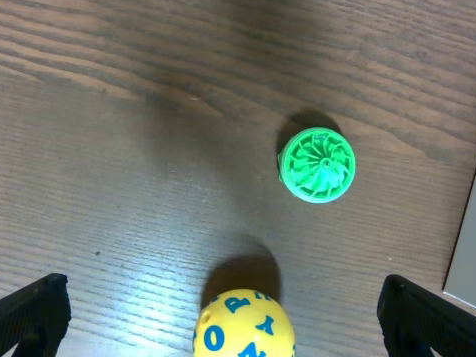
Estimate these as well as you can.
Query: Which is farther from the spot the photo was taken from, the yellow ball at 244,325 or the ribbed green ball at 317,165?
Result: I think the ribbed green ball.
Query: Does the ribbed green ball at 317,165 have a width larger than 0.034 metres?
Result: Yes.
